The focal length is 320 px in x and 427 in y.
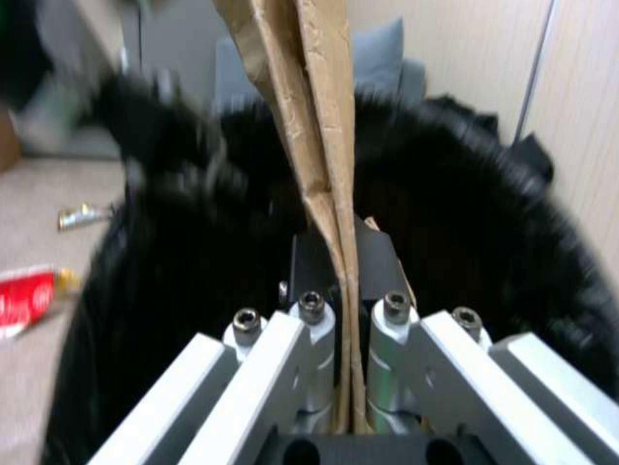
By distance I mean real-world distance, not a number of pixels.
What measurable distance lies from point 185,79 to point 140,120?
6.134 ft

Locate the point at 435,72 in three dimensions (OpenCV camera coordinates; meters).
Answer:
(0.530, -0.500, 1.323)

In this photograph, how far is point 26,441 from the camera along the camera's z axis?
471mm

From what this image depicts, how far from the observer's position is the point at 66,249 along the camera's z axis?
93.7 centimetres

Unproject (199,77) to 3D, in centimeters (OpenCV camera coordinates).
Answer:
(-62.7, -66.0, 181.8)

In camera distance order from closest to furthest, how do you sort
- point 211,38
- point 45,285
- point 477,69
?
point 45,285, point 477,69, point 211,38

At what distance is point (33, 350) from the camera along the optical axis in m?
0.611

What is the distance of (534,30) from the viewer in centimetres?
97.7

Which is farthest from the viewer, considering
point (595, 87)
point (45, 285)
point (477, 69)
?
point (477, 69)

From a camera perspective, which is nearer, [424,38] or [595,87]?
[595,87]

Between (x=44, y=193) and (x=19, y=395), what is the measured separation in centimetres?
98.5

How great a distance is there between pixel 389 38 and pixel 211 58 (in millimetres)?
1061

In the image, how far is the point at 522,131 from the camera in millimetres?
1018

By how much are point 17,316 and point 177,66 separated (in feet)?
4.578

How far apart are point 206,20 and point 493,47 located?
1.439m

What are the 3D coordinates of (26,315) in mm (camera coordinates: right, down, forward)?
(-579, 127, 651)

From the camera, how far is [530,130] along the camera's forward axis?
99.9cm

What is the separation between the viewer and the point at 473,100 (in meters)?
1.173

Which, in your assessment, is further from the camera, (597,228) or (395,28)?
(395,28)

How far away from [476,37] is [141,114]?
131.5cm

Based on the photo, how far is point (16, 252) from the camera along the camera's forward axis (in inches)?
34.97

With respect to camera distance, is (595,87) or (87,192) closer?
(595,87)

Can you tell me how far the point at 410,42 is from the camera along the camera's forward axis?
4.757 ft
